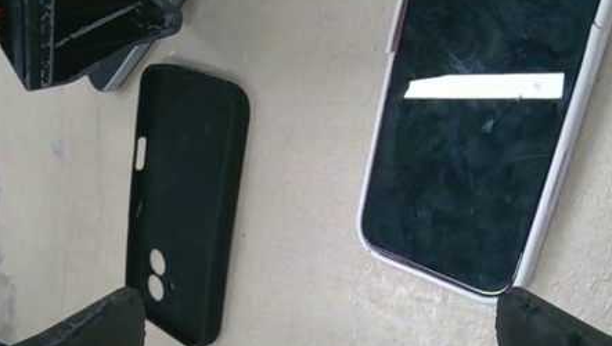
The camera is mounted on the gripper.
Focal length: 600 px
The distance between the camera and pixel (414, 25) comes out to 9.1 inches.
Between pixel (579, 150) and pixel (28, 155), the one lying at greater depth is pixel (28, 155).
Comparing pixel (346, 177) and pixel (56, 313), the more distant object is pixel (56, 313).
The z-distance from the camera to pixel (590, 136) is 8.0 inches.
The real-world distance between pixel (56, 313) and pixel (590, 136) is approximately 15.7 inches.
Pixel (46, 249) appears at a camera distance of 17.7 inches.
Straight-line distance, pixel (46, 249) to pixel (579, 150): 15.1 inches.
